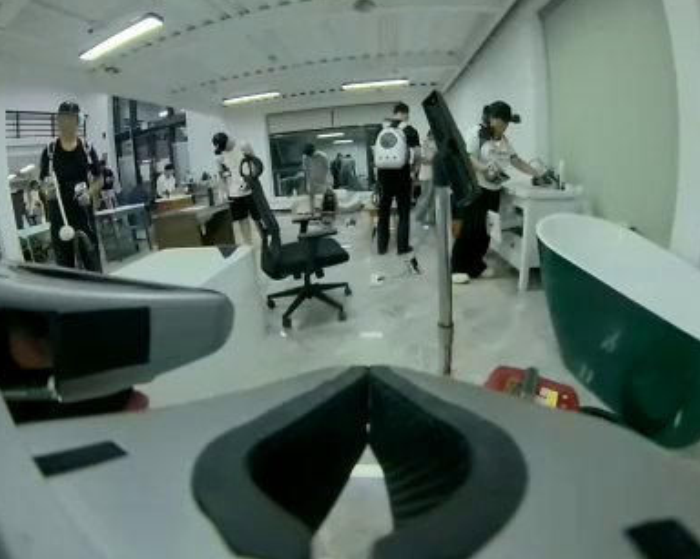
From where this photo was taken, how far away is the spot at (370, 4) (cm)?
I'd estimate 169.5 cm.

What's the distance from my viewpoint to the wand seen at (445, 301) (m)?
Approximately 0.627 m.

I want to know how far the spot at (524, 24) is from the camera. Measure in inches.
Around 66.7 in.

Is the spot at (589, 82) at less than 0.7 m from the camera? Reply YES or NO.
NO

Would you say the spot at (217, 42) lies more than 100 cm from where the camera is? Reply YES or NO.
YES

